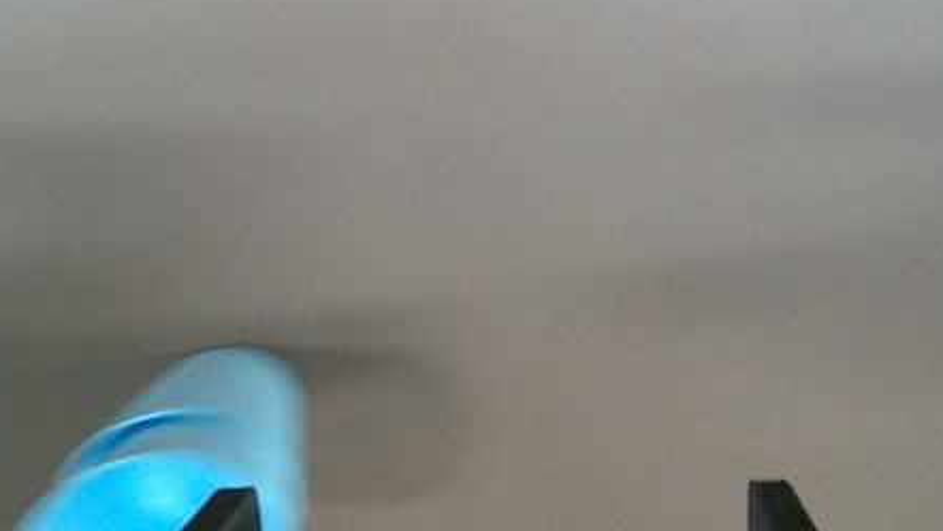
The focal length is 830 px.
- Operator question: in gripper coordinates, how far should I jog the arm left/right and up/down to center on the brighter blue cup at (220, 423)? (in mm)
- Left: 105 mm, then down: 32 mm.
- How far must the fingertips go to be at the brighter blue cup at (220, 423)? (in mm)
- 158 mm.
